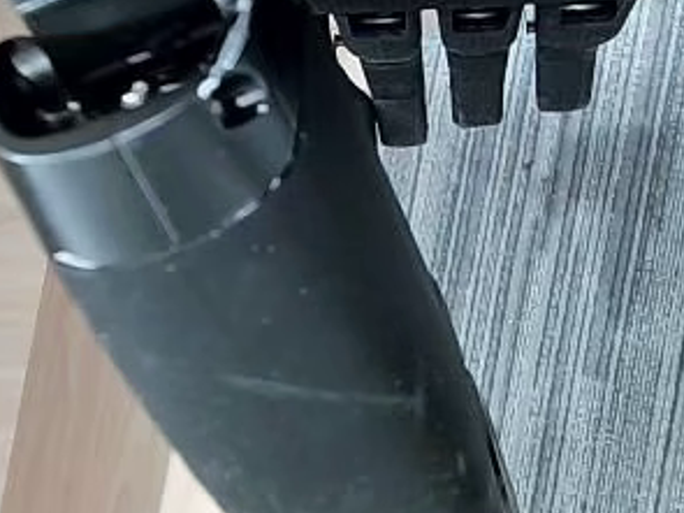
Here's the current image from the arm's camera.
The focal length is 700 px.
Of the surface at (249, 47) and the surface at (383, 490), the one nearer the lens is the surface at (249, 47).
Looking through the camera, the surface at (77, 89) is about 7.2 centimeters away.
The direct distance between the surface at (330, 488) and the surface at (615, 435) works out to 56.0 centimeters.
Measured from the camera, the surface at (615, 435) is 59.3 centimeters away.
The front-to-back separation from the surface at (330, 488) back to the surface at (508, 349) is 54.0 centimeters.
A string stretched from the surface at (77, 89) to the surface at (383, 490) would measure 6.4 centimeters.
